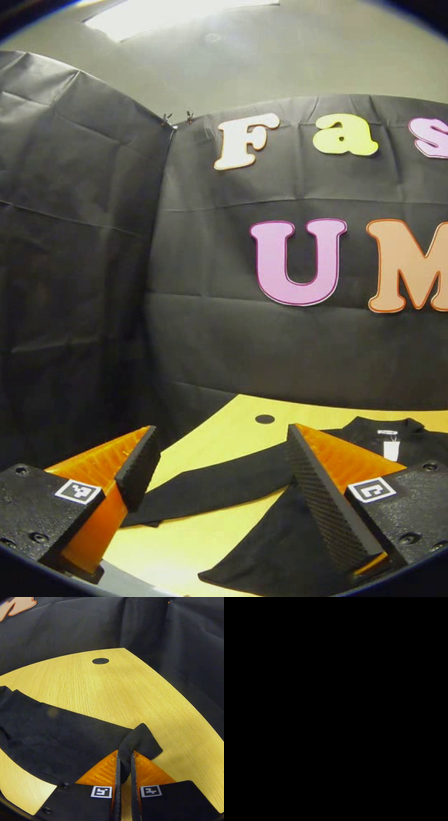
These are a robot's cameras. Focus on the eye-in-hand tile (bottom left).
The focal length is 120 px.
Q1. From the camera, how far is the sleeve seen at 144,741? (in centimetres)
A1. I'd estimate 14.7 centimetres.

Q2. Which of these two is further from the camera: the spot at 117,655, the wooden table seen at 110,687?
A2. The spot at 117,655.

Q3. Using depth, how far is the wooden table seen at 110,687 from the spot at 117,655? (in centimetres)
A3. approx 22.6 centimetres

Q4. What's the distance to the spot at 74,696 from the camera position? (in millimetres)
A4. About 230 millimetres.

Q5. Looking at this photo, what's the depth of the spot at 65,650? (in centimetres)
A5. The spot at 65,650 sits about 45.4 centimetres away.

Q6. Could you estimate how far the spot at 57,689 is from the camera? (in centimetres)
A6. The camera is 25.0 centimetres from the spot at 57,689.

